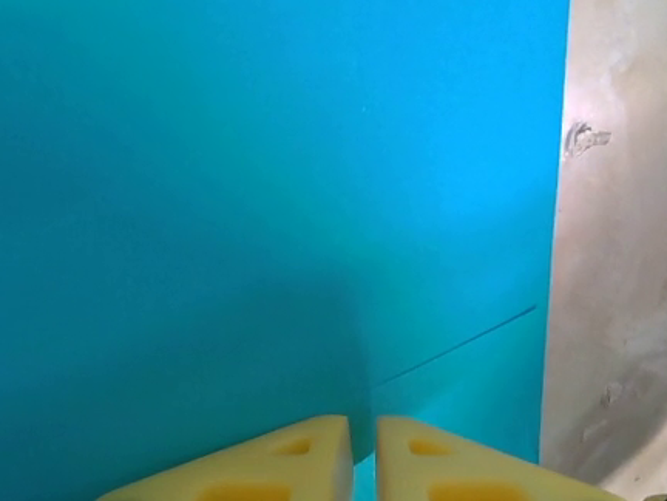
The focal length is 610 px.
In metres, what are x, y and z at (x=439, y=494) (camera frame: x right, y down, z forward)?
(0.012, 0.028, 0.070)

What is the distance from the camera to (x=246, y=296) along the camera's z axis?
0.078 m

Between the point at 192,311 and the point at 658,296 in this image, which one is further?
the point at 658,296

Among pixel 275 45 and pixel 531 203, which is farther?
pixel 531 203

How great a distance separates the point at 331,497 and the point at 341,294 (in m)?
0.028

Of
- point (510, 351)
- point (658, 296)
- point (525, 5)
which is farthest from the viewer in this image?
point (658, 296)

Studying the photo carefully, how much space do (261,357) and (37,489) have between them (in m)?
0.030

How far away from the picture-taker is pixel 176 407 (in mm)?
77

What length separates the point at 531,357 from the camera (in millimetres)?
121

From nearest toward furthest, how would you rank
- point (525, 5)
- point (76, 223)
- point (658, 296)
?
point (76, 223) → point (525, 5) → point (658, 296)

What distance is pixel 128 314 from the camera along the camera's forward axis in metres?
0.070

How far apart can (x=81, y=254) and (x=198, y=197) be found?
0.014 meters

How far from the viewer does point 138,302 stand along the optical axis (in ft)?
0.229

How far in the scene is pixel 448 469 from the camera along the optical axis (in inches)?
2.85

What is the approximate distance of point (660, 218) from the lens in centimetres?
13.6

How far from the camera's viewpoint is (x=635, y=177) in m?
0.124

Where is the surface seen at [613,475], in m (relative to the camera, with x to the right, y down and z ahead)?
(0.077, 0.061, 0.165)

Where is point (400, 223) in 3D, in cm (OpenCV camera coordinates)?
(1.0, -0.4, 9.0)

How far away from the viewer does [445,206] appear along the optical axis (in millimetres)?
94

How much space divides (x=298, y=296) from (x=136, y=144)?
0.030 m

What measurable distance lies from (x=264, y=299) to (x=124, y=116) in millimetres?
29

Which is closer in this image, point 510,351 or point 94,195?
point 94,195
